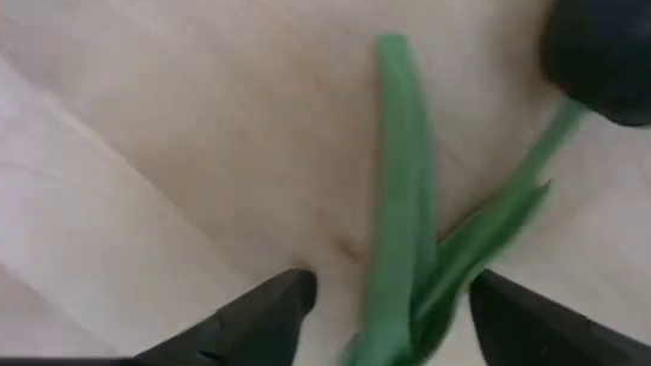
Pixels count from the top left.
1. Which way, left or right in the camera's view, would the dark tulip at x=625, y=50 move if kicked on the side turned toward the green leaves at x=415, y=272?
right
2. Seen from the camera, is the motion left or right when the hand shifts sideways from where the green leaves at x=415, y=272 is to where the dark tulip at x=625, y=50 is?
right
